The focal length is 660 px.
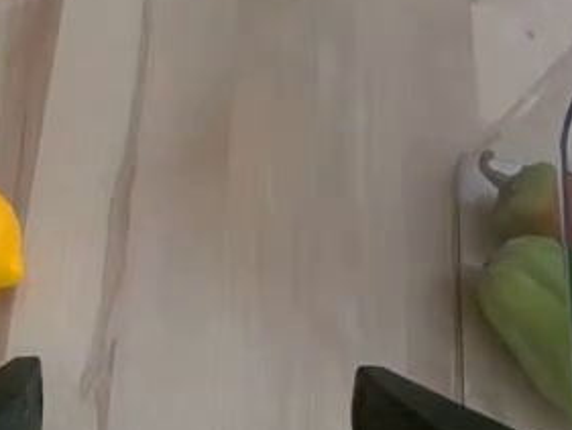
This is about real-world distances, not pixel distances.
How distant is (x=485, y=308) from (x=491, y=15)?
7.48 inches

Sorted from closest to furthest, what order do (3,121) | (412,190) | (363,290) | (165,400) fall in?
1. (165,400)
2. (3,121)
3. (363,290)
4. (412,190)

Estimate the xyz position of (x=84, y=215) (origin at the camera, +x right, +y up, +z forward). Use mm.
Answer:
(-94, 1, 299)

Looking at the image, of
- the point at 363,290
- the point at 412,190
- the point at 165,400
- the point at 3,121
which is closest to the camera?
the point at 165,400

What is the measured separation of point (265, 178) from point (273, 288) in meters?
0.058

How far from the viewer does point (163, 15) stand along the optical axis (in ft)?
1.177

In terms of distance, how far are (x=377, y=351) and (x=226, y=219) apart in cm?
9.5

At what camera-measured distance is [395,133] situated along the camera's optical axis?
1.241 feet

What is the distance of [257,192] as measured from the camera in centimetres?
33.6

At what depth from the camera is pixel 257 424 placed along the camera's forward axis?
290 millimetres

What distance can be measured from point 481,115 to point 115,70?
0.205m

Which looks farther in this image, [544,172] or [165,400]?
[544,172]

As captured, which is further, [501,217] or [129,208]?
[501,217]

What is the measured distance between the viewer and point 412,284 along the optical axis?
0.345m

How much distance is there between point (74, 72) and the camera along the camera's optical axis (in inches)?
12.87

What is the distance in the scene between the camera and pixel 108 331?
283mm

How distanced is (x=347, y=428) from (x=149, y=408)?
9.1 centimetres

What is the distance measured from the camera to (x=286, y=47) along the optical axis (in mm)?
377

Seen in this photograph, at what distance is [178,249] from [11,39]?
13.8 cm

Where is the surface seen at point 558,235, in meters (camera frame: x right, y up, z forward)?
(0.121, -0.011, 0.335)

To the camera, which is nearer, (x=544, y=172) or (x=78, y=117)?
(x=78, y=117)

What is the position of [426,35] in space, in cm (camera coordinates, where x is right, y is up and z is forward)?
(7.6, 10.1, 41.3)

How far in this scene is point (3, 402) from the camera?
7.8 cm
